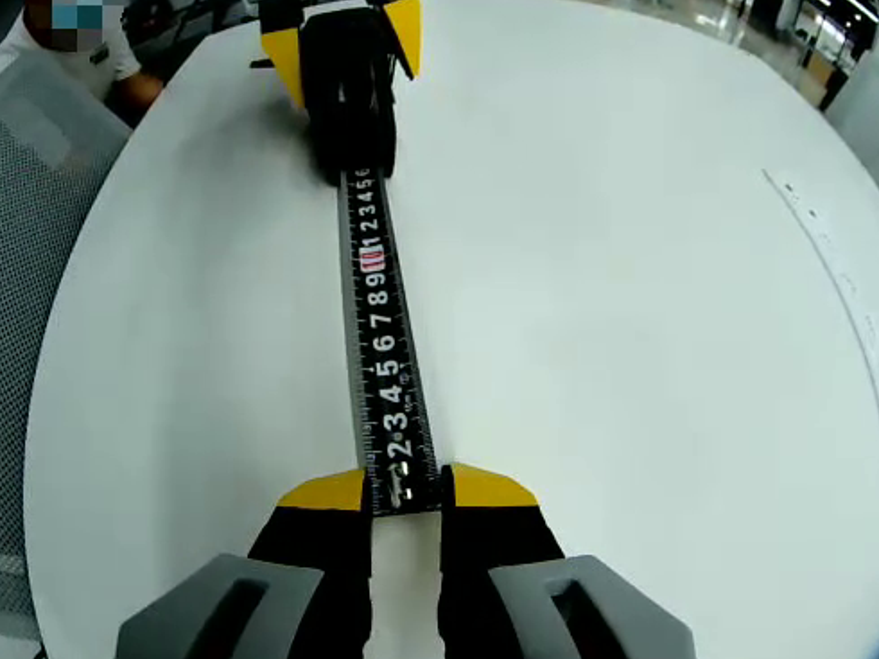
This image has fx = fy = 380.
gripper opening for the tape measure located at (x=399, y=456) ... 2.5cm
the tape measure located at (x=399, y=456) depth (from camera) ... 11.6cm
